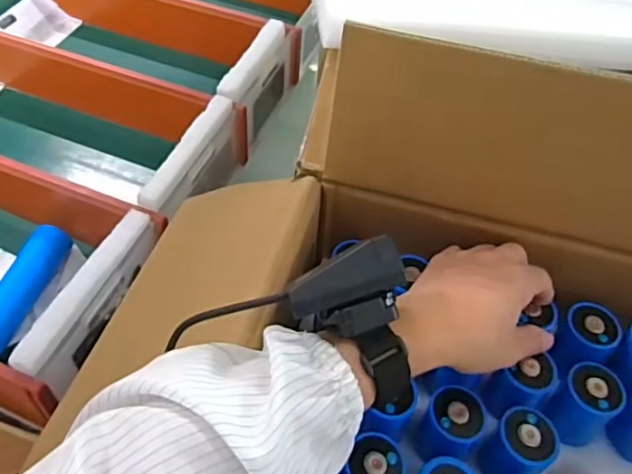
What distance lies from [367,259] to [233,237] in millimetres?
171

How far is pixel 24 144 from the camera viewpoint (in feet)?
2.386

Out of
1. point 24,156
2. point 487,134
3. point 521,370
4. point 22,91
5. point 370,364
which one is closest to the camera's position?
point 370,364

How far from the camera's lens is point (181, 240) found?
1.632 ft

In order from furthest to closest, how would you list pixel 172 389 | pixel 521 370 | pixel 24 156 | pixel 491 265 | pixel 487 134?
pixel 24 156 → pixel 487 134 → pixel 521 370 → pixel 491 265 → pixel 172 389

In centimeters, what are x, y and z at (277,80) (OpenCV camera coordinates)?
(-5.3, -21.4, 76.1)

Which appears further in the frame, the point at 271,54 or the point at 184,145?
the point at 271,54

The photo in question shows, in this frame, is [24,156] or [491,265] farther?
[24,156]

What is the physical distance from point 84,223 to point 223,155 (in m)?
0.173

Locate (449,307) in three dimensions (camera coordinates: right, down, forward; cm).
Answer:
(8.4, 4.2, 37.8)

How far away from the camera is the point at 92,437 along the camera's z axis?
27.9cm

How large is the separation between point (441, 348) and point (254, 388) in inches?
4.80

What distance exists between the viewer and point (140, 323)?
1.545 feet

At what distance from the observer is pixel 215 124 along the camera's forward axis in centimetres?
62.1

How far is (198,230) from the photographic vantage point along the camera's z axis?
1.624 ft

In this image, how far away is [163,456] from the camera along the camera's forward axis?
0.283 metres

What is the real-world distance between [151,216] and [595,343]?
39.5 cm

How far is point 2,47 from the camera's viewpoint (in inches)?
31.06

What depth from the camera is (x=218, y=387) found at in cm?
30.9

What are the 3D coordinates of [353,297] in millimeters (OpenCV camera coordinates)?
(21, 33, 338)

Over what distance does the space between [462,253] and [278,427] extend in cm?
20.5

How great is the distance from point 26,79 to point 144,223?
430 mm

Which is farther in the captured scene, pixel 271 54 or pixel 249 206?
pixel 271 54
